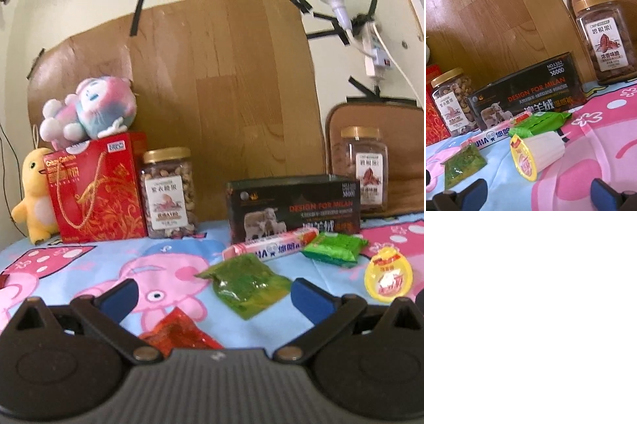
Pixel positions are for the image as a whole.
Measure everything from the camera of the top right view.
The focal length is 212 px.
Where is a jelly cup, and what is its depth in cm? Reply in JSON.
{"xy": [538, 154], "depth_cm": 19.1}
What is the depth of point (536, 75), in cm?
32.6
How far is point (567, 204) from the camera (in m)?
0.157
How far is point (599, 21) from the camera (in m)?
0.343
